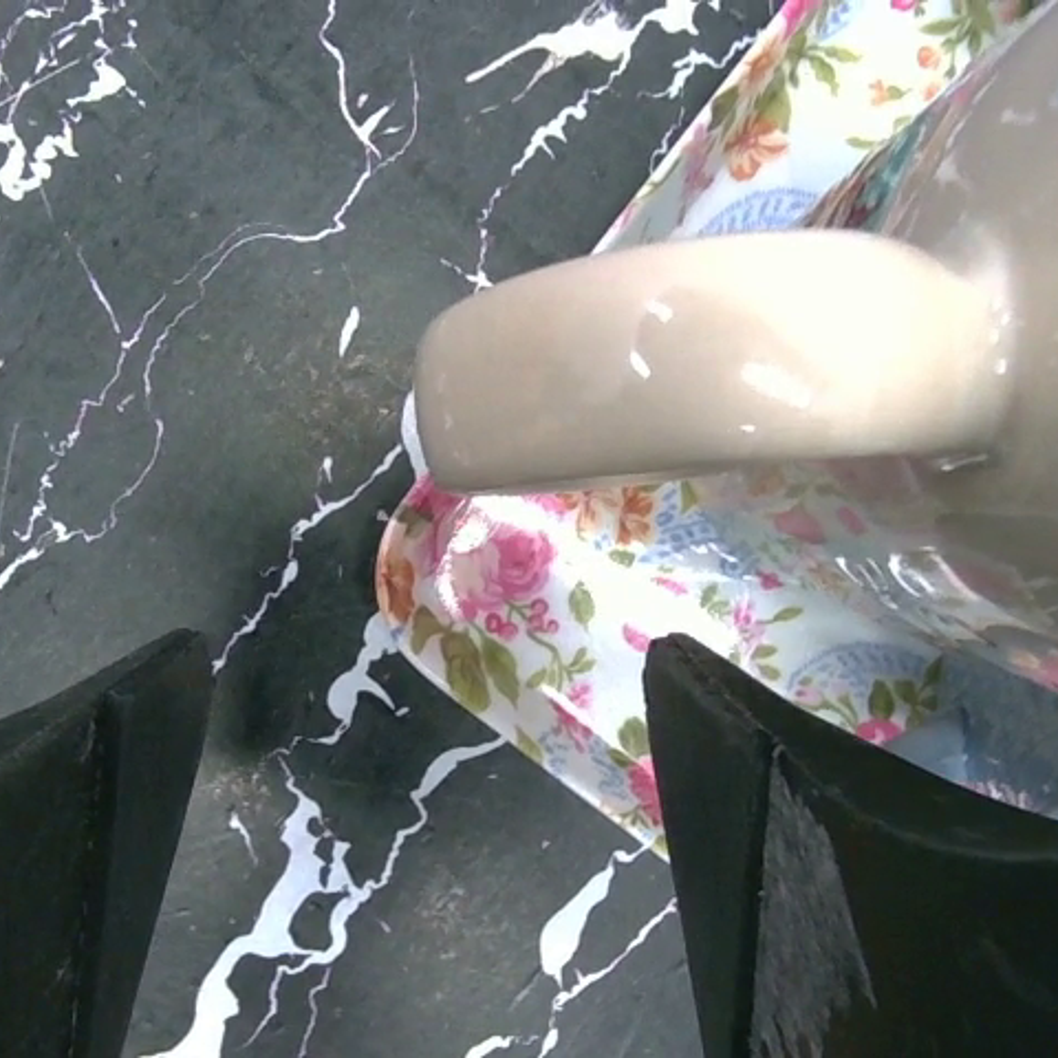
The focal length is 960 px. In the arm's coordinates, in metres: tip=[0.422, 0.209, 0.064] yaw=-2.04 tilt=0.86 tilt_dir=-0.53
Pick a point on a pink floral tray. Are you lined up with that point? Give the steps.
Pink floral tray: at (536, 585)
Where the gripper would land, going straight down: (414, 630)
Gap right in the picture ≈ 0.025 m
Gap up in the picture ≈ 0.007 m
Picture right, in the arm's axes = (cos(yaw), sin(yaw)) = (cos(-2.04), sin(-2.04)) = (-0.452, -0.892)
Picture up, in the arm's axes = (-sin(yaw), cos(yaw)) = (0.892, -0.452)
Move = gap right × picture right + gap up × picture up = 0.025 × (-0.452, -0.892) + 0.007 × (0.892, -0.452) = (-0.005, -0.025) m
Target = tip + move = (0.422, 0.209) + (-0.005, -0.025) = (0.417, 0.184) m
Distance to move = √((-0.005)² + (-0.025)²) = 0.025 m
Lined up (within 0.02 m)? 0.025 ≥ 0.02, so no
